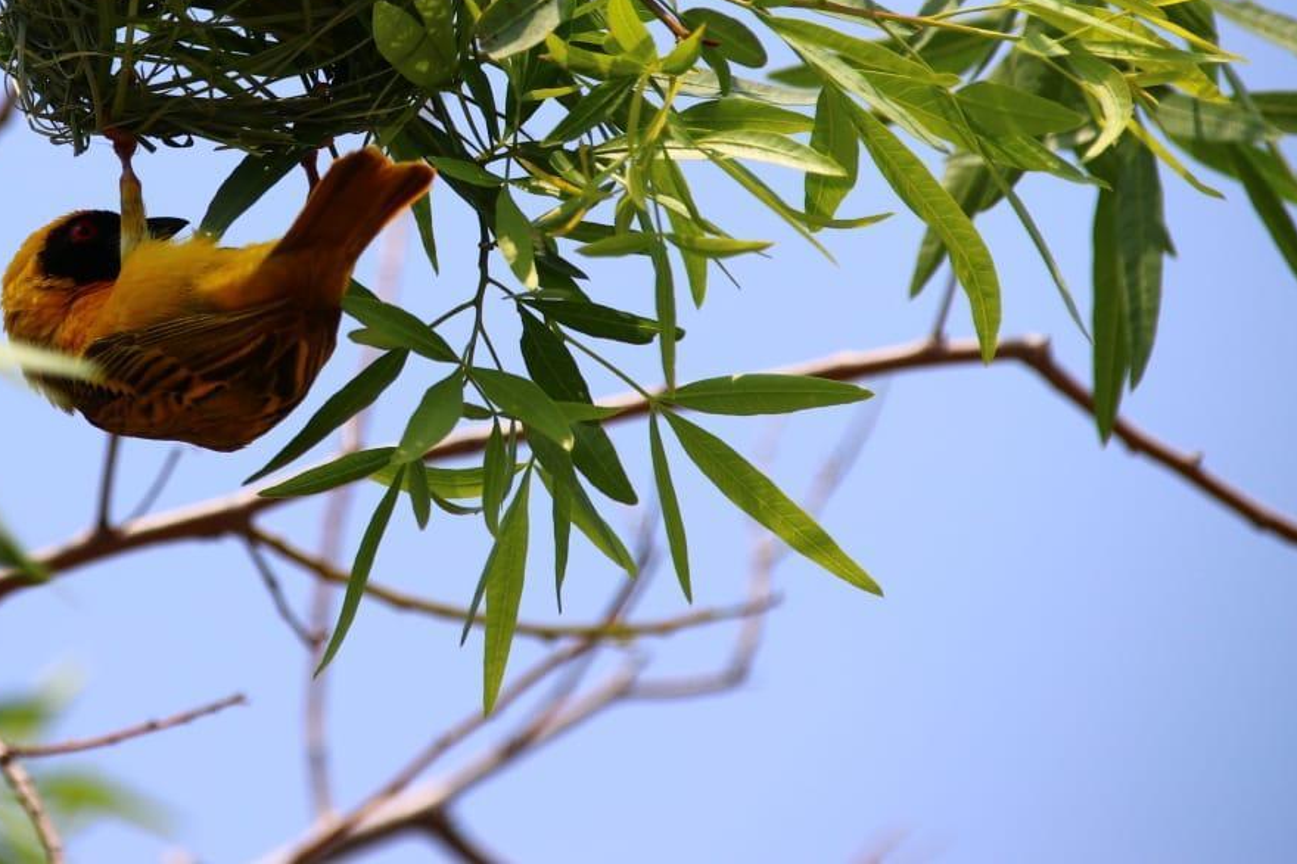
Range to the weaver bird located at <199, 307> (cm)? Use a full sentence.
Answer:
The weaver bird located at <199, 307> has a depth from the camera of 89.5 cm.
